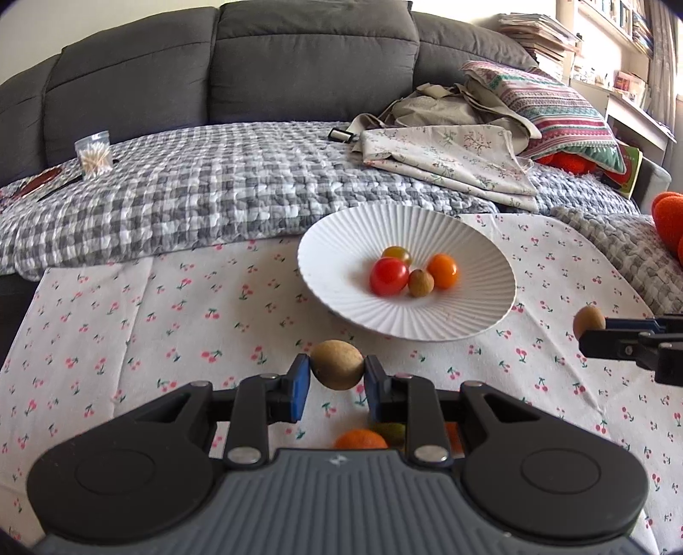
farther one between the grey-and-white checked blanket located at [192, 188] and the orange tomato located at [442, 270]: grey-and-white checked blanket
the greenish-yellow tomato located at [397, 253] observed depth (m): 0.324
the red tomato located at [387, 276] depth estimate (m): 0.294
